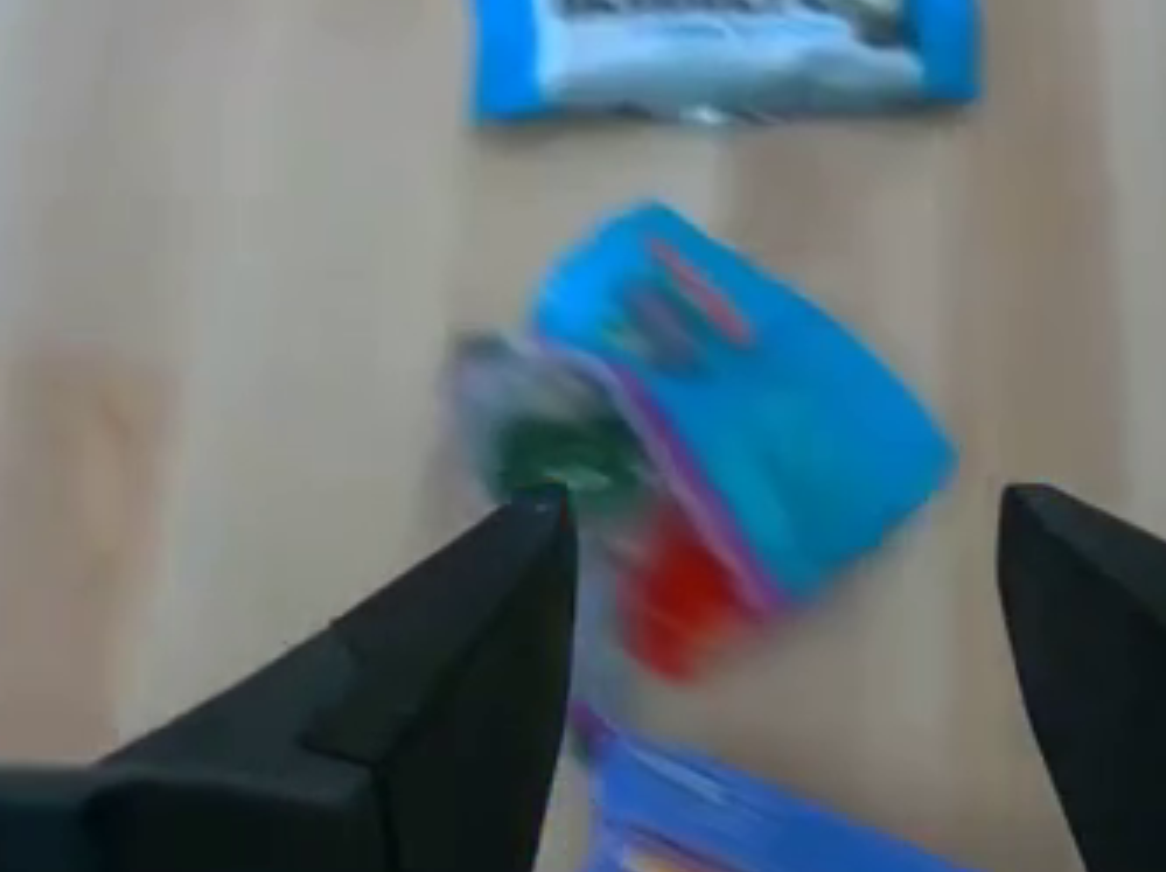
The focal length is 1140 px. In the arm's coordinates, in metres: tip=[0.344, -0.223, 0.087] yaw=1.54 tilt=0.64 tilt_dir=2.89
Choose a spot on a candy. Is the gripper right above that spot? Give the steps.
Candy: pixel (733, 421)
Spot straight below the gripper: (676, 579)
Gap right in the image ~ 0.008 m
Gap up in the image ~ 0.025 m
Image right, in the arm's axes = (cos(yaw), sin(yaw)) = (cos(1.54), sin(1.54)) = (0.031, 1.000)
Image up, in the arm's axes = (-sin(yaw), cos(yaw)) = (-1.000, 0.031)
Move = gap right * image right + gap up * image up = 0.008 * (0.031, 1.000) + 0.025 * (-1.000, 0.031) = (-0.025, 0.009) m
New position = tip + move = (0.344, -0.223) + (-0.025, 0.009) = (0.319, -0.214) m
Distance to move = sqrt((-0.025)**2 + 0.009**2) = 0.027 m
Lined up (within 0.02 m)? 0.027 >= 0.02, so no
